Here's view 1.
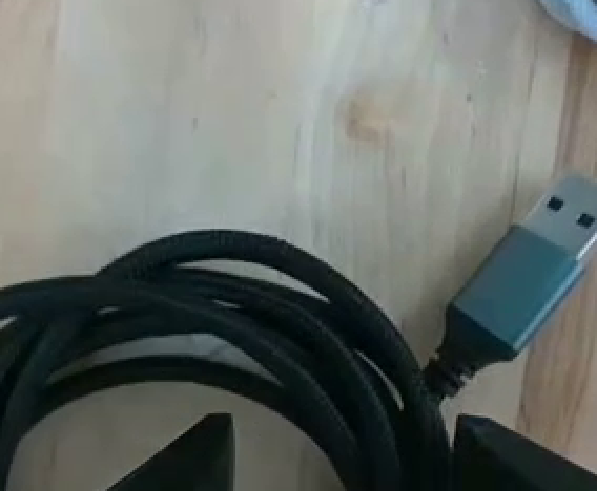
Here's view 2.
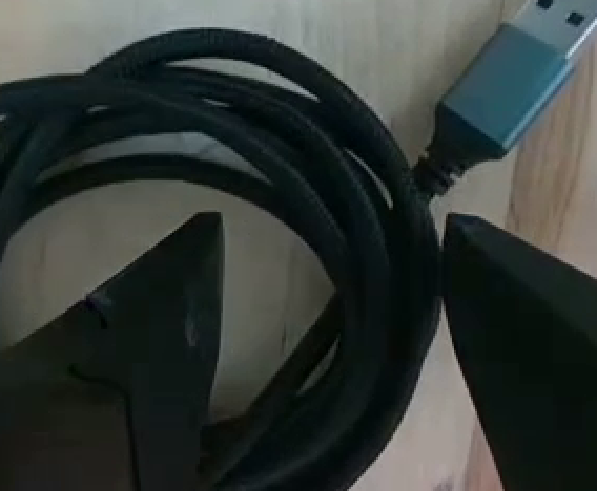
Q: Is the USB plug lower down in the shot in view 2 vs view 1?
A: no
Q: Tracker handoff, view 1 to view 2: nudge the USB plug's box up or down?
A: up
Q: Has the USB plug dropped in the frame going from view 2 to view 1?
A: yes
